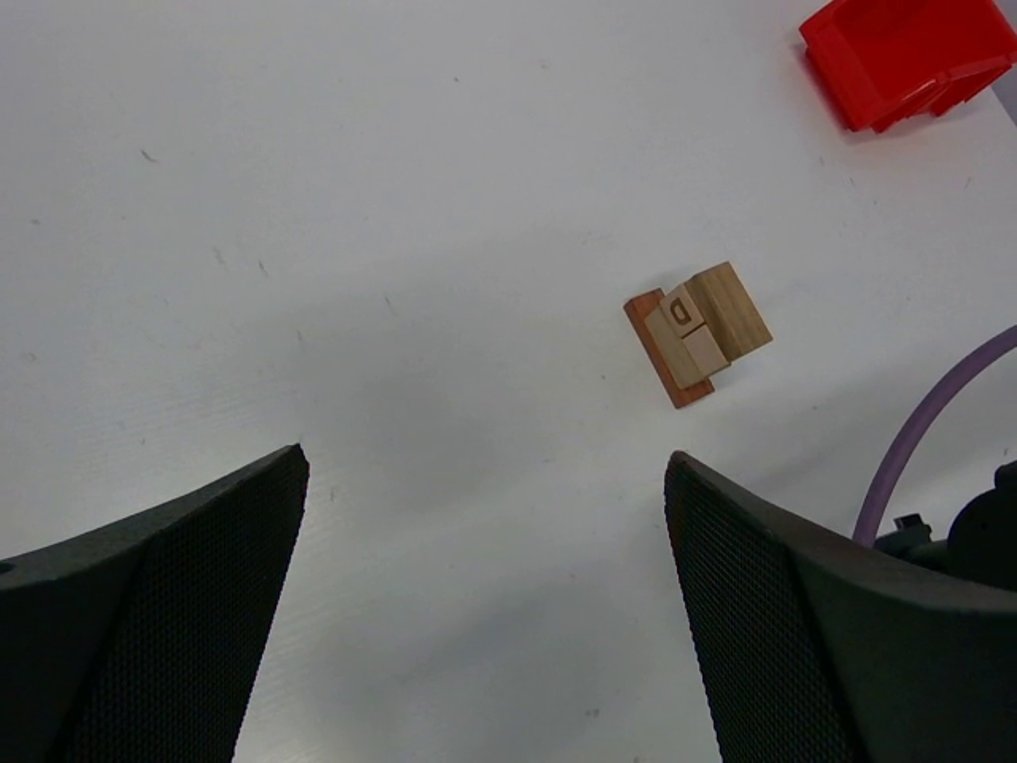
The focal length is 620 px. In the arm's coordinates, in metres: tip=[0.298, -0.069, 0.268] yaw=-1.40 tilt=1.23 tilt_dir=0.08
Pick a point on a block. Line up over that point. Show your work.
Block: pixel (736, 325)
Spot straight below the gripper: (399, 545)
Gap right in the picture ≈ 0.195 m
Gap up in the picture ≈ 0.135 m
Picture right, in the arm's axes = (cos(yaw), sin(yaw)) = (cos(-1.40), sin(-1.40)) = (0.170, -0.985)
Picture up, in the arm's axes = (-sin(yaw), cos(yaw)) = (0.985, 0.170)
Move = gap right * picture right + gap up * picture up = 0.195 * (0.170, -0.985) + 0.135 * (0.985, 0.170) = (0.166, -0.169) m
Goal = tip + move = (0.298, -0.069) + (0.166, -0.169) = (0.464, -0.238) m
Distance to move = sqrt(0.166^2 + (-0.169)^2) = 0.237 m
Lined up before moving (within 0.02 m)? 0.237 >= 0.02, so no
